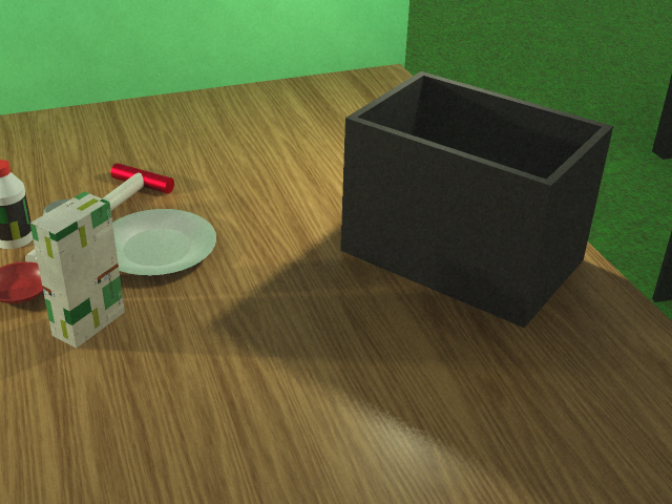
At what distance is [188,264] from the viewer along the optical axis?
1.288 metres

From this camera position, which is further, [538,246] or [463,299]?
[463,299]

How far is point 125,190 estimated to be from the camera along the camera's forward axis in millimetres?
1437

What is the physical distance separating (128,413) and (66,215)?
251mm

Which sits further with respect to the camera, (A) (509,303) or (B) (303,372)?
(A) (509,303)

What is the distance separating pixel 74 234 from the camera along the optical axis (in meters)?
1.077

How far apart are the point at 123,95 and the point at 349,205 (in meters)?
0.685

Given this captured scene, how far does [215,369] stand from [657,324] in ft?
1.950

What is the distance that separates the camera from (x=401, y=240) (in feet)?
4.164

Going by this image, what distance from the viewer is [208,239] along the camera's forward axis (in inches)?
52.80

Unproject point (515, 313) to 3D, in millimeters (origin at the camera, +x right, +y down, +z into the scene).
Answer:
(239, 82, 1210)

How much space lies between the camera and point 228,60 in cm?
180.1

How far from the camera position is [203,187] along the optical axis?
1494 mm

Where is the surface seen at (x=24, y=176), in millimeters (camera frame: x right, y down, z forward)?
(-529, -128, 1508)

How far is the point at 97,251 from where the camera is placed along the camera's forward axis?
1.123m

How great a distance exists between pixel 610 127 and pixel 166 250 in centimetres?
65.2

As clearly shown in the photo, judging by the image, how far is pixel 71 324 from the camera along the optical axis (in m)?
1.128

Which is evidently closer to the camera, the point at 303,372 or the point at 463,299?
the point at 303,372

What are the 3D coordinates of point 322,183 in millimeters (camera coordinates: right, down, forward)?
(-22, -116, 1515)

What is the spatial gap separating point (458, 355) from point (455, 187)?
21.7cm

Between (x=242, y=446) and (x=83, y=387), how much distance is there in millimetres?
222
